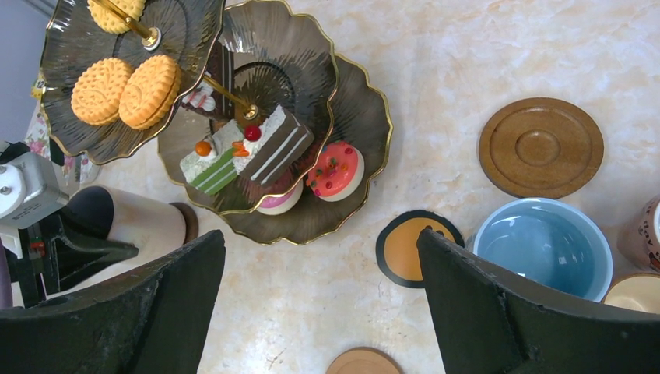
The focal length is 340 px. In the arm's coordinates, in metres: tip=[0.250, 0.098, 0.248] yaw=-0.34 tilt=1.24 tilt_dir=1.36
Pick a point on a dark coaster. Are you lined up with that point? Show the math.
Dark coaster: at (397, 256)
Going straight down, the gripper lands at: (402, 278)
Offset right in the picture ~ -0.004 m
Offset up in the picture ~ 0.023 m
Picture right, in the arm's axes = (cos(yaw), sin(yaw)) = (cos(-0.34), sin(-0.34)) = (0.943, -0.333)
Picture up, in the arm's axes = (-sin(yaw), cos(yaw)) = (0.333, 0.943)
Move = offset right * picture right + offset up * picture up = -0.004 * (0.943, -0.333) + 0.023 * (0.333, 0.943) = (0.004, 0.023) m
Goal = tip + move = (0.250, 0.098) + (0.004, 0.023) = (0.254, 0.121) m
Distance to move = sqrt(0.004**2 + 0.023**2) = 0.023 m
Lined up (within 0.02 m)? 0.023 >= 0.02, so no
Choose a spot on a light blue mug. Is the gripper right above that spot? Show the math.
Light blue mug: at (537, 238)
Going straight down, the gripper lands at: (402, 278)
Offset right in the picture ~ 0.131 m
Offset up in the picture ~ 0.031 m
Picture right, in the arm's axes = (cos(yaw), sin(yaw)) = (cos(-0.34), sin(-0.34)) = (0.943, -0.333)
Picture up, in the arm's axes = (-sin(yaw), cos(yaw)) = (0.333, 0.943)
Move = offset right * picture right + offset up * picture up = 0.131 * (0.943, -0.333) + 0.031 * (0.333, 0.943) = (0.134, -0.014) m
Goal = tip + move = (0.250, 0.098) + (0.134, -0.014) = (0.384, 0.084) m
Distance to move = sqrt(0.134**2 + (-0.014)**2) = 0.135 m
Lined up (within 0.02 m)? 0.135 >= 0.02, so no
